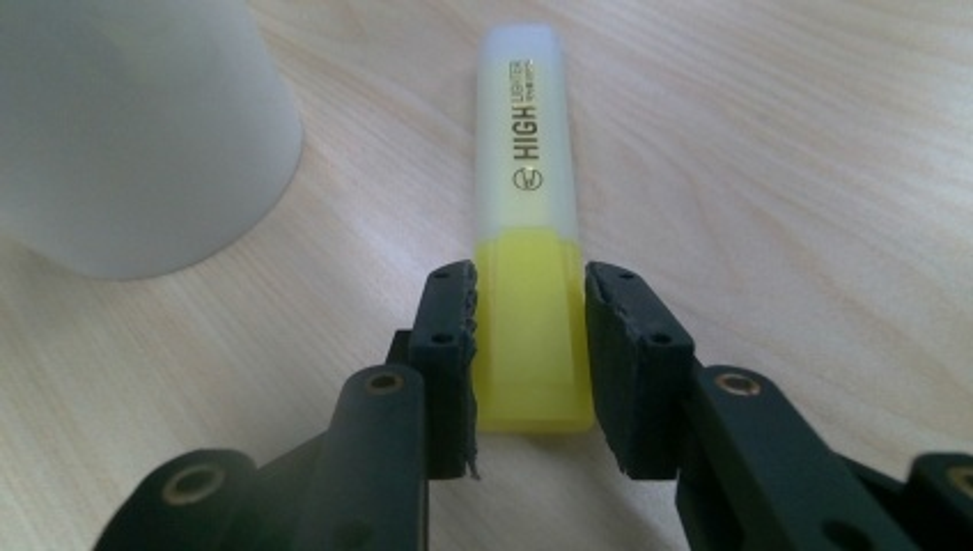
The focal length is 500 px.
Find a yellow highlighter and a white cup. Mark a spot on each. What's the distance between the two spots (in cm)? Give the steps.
Yellow highlighter: pixel (531, 379), depth: about 8.8 cm
White cup: pixel (150, 122), depth: about 10.3 cm
Offset in the image plane: about 9.2 cm
Depth offset = 10.3 - 8.8 = 1.5 cm
Straight-line distance = sqrt(offset in the image plane^2 + depth offset^2) = sqrt(9.2^2 + 1.5^2) = 9.3 cm
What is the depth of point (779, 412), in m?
0.063
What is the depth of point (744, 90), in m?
0.151
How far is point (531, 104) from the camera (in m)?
0.131
